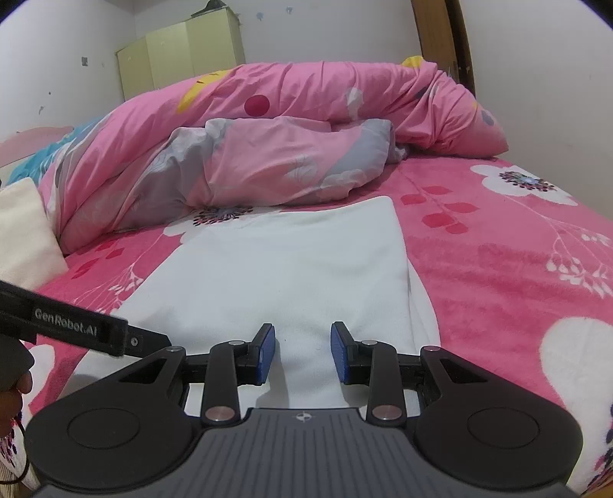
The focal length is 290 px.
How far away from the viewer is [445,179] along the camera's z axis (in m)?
0.47

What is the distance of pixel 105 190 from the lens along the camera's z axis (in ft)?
1.53

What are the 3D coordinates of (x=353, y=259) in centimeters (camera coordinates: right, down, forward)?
(3.3, 0.0, 18.7)

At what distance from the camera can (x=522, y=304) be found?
0.17 meters

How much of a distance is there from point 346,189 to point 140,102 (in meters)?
0.45

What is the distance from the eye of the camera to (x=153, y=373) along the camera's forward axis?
67 mm

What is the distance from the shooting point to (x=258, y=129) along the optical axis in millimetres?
438

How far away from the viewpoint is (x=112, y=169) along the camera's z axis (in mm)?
452

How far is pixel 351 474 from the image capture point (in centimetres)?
3.7

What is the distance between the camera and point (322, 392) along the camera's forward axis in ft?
0.39

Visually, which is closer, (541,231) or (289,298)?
(289,298)

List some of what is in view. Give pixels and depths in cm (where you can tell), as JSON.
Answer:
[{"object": "pink floral blanket", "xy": [498, 268], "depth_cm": 21.2}, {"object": "pale wardrobe", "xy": [180, 53], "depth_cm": 163.2}, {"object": "cream cushion", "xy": [23, 237]}, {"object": "folded white garment", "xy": [276, 268], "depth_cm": 19.2}]

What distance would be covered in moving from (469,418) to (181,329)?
14.5 centimetres

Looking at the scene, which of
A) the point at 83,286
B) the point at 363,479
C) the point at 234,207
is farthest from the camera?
the point at 234,207

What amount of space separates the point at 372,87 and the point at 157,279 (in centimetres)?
57.9

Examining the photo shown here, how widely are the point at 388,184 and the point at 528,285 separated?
1.130ft

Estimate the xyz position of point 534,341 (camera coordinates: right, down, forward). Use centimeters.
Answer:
(15.3, 5.4, 13.8)

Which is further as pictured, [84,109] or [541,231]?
[84,109]
